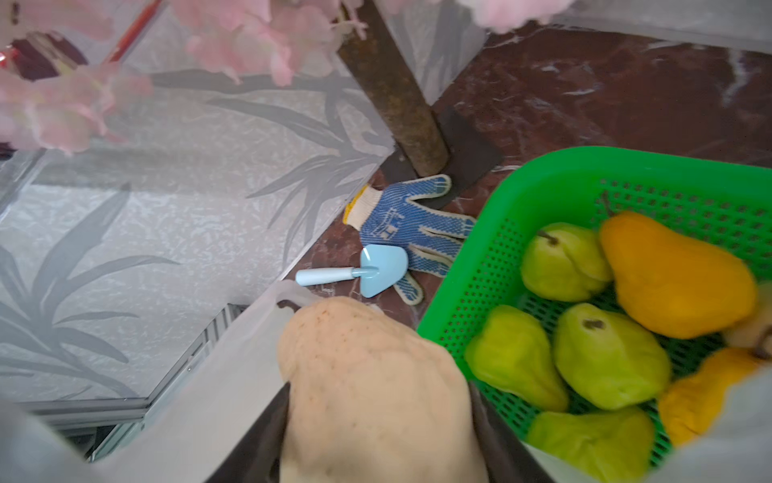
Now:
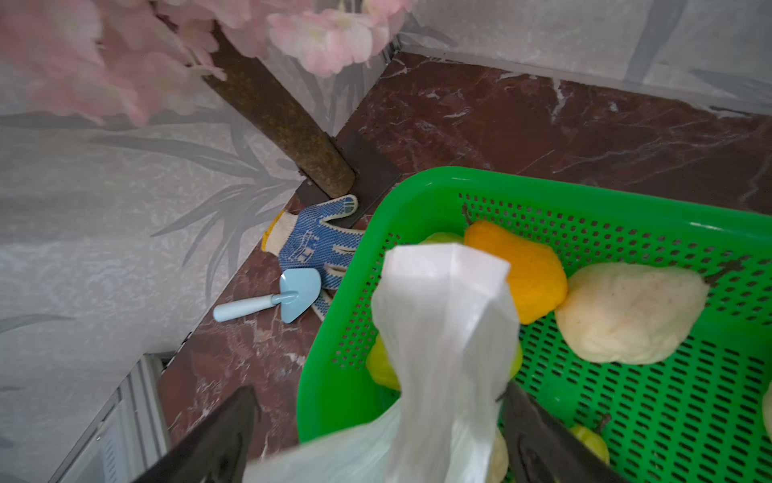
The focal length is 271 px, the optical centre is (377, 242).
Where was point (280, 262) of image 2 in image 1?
[361, 236]
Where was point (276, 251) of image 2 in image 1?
[358, 225]
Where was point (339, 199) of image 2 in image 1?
[430, 178]
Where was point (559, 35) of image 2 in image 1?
out of view
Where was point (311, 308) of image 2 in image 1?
[393, 287]
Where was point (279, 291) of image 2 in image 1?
[359, 265]
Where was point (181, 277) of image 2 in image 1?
[265, 238]
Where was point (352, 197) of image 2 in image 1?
[445, 177]
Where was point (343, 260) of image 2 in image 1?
[432, 243]
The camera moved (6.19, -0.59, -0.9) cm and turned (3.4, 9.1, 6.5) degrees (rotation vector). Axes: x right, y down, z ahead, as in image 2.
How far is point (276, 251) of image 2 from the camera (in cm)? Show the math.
In image 1: (358, 225)
Lens distortion: small
Without the rotation = (358, 225) rotated by (-3.4, -9.1, -6.5) degrees = (313, 246)
Parallax in x = 313 - 276 = 37 px
Pixels from centre = 313 - 377 = -64 px
Depth = (focal length * move right - pixels from centre * move ahead) / parallax = (271 * 6.19 - (-64) * (-0.9)) / 37 = (1677.49 - 57.6) / 37 = 1619.89 / 37 = 43.8 cm
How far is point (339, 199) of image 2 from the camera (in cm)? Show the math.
In image 1: (430, 178)
Lens distortion: small
Without the rotation = (430, 178) rotated by (-3.4, -9.1, -6.5) degrees = (380, 193)
Parallax in x = 380 - 339 = 41 px
Pixels from centre = 380 - 377 = 3 px
Depth = (focal length * move right - pixels from centre * move ahead) / parallax = (271 * 6.19 - 3 * (-0.9)) / 41 = (1677.49 - (-2.7)) / 41 = 1680.19 / 41 = 41.0 cm
